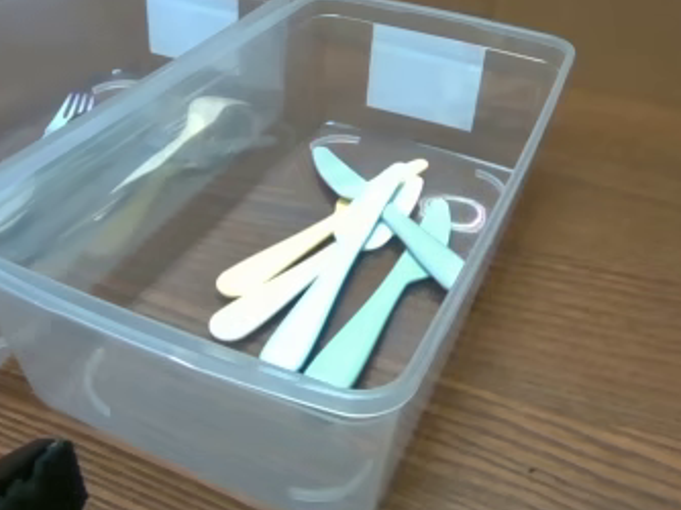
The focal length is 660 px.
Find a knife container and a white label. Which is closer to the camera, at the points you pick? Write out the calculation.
Knife container: pixel (251, 378), depth ≈ 19.4 cm
White label: pixel (421, 74), depth ≈ 46.4 cm
Depths: 19.4 < 46.4
Closer to the camera: knife container
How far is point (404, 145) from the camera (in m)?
0.490
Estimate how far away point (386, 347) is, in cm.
32.9
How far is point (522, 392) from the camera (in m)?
0.316
